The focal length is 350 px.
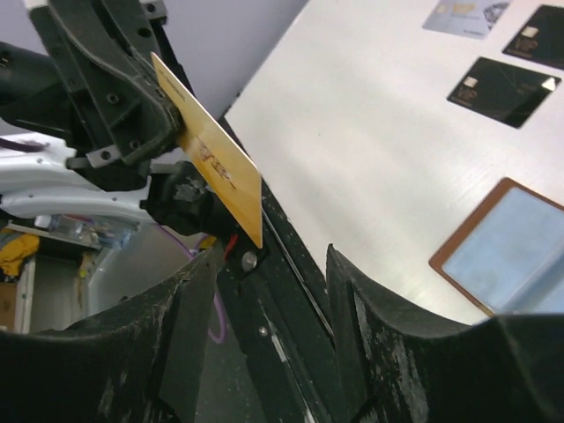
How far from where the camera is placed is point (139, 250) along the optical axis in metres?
0.759

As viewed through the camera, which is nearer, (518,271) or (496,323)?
(496,323)

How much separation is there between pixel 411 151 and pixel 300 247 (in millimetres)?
177

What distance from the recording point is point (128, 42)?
0.617ft

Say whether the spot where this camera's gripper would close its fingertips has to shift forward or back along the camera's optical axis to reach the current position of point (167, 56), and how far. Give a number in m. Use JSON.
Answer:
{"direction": "forward", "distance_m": 0.081}

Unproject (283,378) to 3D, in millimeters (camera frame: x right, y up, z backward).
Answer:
(-1, -194, -404)

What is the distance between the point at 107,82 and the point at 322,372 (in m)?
0.337

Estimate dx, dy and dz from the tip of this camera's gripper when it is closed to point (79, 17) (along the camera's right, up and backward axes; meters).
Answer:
(-0.107, 0.129, -0.041)

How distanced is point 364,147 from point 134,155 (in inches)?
11.64

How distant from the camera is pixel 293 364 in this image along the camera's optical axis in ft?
1.313

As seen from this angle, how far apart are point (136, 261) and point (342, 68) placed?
578 mm

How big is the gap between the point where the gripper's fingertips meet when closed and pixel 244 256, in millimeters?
363

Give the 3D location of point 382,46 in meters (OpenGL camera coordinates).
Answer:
(0.130, 0.223, -0.457)

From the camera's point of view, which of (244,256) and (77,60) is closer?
(77,60)

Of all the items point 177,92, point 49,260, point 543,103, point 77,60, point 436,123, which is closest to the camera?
point 177,92

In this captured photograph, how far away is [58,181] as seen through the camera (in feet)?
1.276

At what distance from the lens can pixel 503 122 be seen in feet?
1.062

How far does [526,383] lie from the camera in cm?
3.2

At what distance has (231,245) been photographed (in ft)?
1.732

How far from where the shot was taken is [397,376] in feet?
0.189

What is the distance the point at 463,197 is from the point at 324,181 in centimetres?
17.5

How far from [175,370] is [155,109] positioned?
119 millimetres

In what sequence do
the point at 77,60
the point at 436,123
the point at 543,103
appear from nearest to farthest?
the point at 77,60
the point at 543,103
the point at 436,123

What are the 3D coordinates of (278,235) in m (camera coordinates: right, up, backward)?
(-0.009, -0.031, -0.484)

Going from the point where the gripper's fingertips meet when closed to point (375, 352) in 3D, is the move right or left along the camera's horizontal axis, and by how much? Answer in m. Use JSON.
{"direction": "right", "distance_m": 0.025}

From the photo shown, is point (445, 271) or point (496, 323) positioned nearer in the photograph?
point (496, 323)

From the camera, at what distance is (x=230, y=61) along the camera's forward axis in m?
0.676
